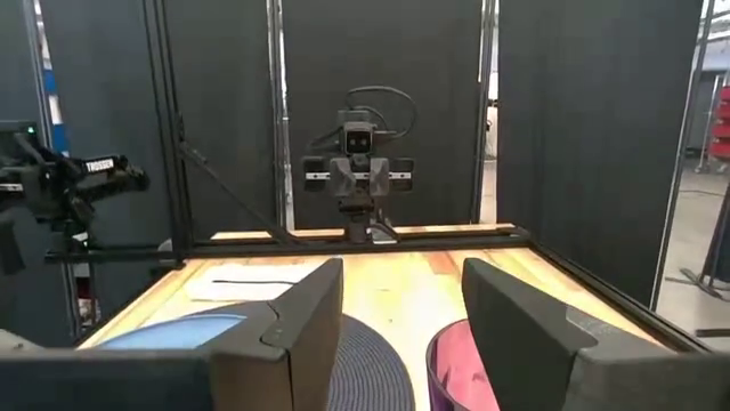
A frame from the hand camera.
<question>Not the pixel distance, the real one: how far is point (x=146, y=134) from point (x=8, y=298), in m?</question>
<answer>1.24</answer>
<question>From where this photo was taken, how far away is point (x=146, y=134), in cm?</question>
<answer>143</answer>
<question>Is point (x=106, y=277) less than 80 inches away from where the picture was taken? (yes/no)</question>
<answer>Yes</answer>
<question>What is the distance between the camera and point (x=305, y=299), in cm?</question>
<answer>8</answer>
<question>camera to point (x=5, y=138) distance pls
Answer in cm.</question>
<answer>62</answer>
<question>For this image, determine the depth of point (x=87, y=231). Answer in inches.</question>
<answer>30</answer>
